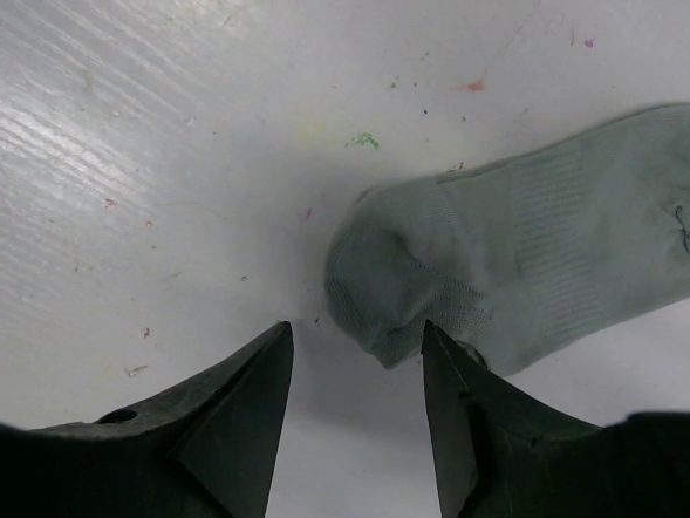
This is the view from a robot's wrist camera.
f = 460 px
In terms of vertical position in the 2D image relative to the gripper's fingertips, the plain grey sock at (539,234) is further up.
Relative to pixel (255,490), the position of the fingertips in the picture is higher.
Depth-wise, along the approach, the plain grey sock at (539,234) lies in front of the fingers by 1.5 inches.
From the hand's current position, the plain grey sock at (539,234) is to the right.
